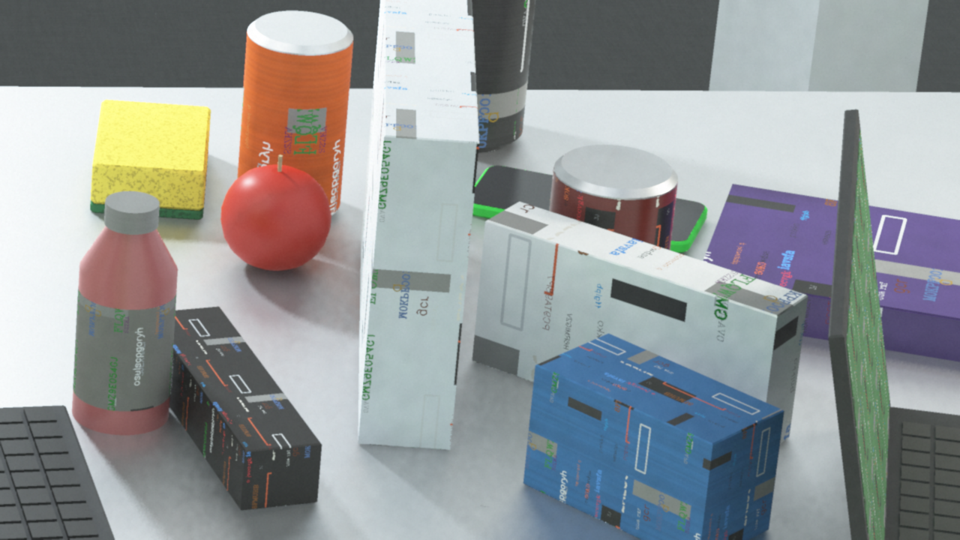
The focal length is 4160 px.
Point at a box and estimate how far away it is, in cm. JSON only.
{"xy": [632, 300], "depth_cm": 238.0}
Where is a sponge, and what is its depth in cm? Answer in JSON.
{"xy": [152, 155], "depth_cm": 260.9}
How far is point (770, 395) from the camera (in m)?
2.357
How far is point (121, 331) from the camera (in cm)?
230.3
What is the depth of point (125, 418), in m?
2.326
